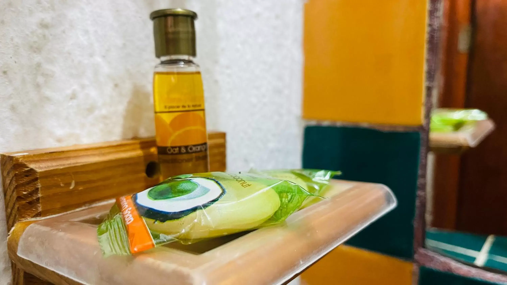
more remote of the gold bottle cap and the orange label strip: the gold bottle cap
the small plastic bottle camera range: 26 cm
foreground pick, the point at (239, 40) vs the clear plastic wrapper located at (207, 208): the clear plastic wrapper located at (207, 208)
